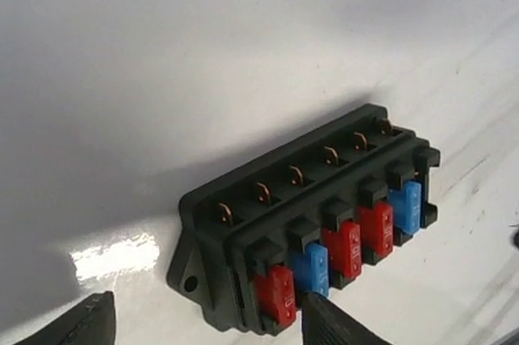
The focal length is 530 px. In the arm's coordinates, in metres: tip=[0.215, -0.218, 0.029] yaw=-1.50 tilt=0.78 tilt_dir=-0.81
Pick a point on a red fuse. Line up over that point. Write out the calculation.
Red fuse: at (276, 292)
Spot straight below the gripper: (141, 267)
Error right in the image ≈ 0.026 m
Error up in the image ≈ -0.002 m
Image right, in the arm's axes = (cos(yaw), sin(yaw)) = (cos(-1.50), sin(-1.50)) = (0.071, -0.997)
Image up, in the arm's axes = (-sin(yaw), cos(yaw)) = (0.997, 0.071)
Move = error right × image right + error up × image up = 0.026 × (0.071, -0.997) + (-0.002) × (0.997, 0.071) = (0.000, -0.026) m
Goal = tip + move = (0.215, -0.218) + (0.000, -0.026) = (0.215, -0.244) m
Length of the move = √(0.000² + (-0.026)²) = 0.026 m
Already lined up (within 0.02 m)? 0.026 ≥ 0.02, so no
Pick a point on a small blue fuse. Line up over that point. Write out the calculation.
Small blue fuse: at (405, 198)
Spot straight below the gripper: (141, 267)
Error right in the image ≈ 0.085 m
Error up in the image ≈ 0.015 m
Image right, in the arm's axes = (cos(yaw), sin(yaw)) = (cos(-1.50), sin(-1.50)) = (0.071, -0.997)
Image up, in the arm's axes = (-sin(yaw), cos(yaw)) = (0.997, 0.071)
Move = error right × image right + error up × image up = 0.085 × (0.071, -0.997) + 0.015 × (0.997, 0.071) = (0.021, -0.084) m
Goal = tip + move = (0.215, -0.218) + (0.021, -0.084) = (0.236, -0.302) m
Length of the move = √(0.021² + (-0.084)²) = 0.087 m
Already lined up (within 0.02 m)? 0.087 ≥ 0.02, so no
